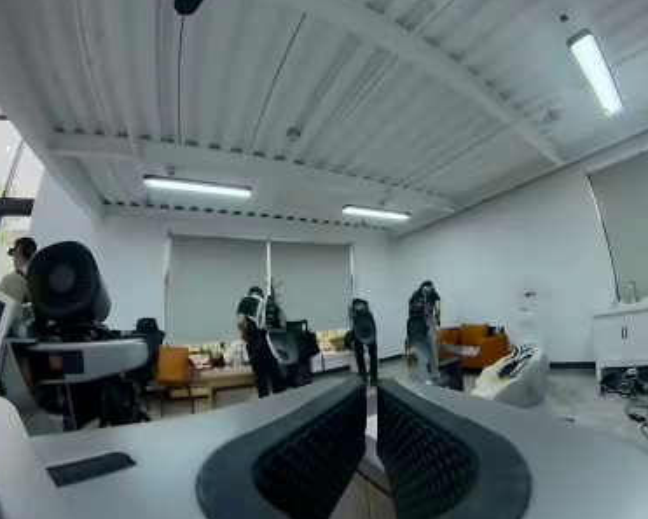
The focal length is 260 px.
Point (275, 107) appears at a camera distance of 2.05 meters.
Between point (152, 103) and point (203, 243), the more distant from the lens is point (203, 243).
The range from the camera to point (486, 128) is 2.17 meters.
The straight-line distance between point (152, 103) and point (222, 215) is 2.55 meters.
